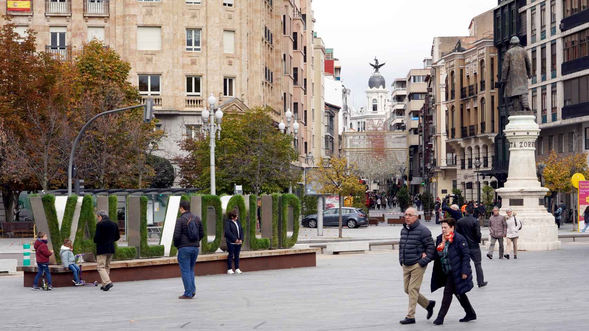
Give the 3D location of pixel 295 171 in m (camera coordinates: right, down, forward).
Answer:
(0.05, 0.35, 48.00)

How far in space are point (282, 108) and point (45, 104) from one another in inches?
1127

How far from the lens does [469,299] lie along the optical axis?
15453 mm

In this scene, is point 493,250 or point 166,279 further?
point 493,250

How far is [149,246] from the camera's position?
69.2 feet

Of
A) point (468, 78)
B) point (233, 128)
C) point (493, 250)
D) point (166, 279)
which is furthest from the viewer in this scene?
point (468, 78)

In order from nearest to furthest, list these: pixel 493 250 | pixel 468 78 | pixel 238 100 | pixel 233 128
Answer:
pixel 493 250, pixel 233 128, pixel 238 100, pixel 468 78

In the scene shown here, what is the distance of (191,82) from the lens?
185 ft

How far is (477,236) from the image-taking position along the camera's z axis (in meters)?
18.3

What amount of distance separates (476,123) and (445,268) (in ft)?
219

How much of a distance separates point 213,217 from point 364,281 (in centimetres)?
506

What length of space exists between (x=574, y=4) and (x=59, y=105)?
1343 inches

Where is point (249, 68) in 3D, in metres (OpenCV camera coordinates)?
(-3.21, -6.89, 59.03)

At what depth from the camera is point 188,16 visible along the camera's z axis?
5603cm

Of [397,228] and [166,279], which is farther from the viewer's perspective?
[397,228]

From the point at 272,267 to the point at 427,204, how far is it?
1910 inches

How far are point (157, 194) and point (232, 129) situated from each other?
30.4ft

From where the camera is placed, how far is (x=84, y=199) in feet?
66.1

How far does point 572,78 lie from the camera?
185 feet

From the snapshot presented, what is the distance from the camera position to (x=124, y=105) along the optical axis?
1900 inches

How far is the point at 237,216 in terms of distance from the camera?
2109 centimetres

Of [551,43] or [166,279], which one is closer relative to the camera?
[166,279]

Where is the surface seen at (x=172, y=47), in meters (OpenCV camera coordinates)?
(-8.11, -7.91, 55.69)
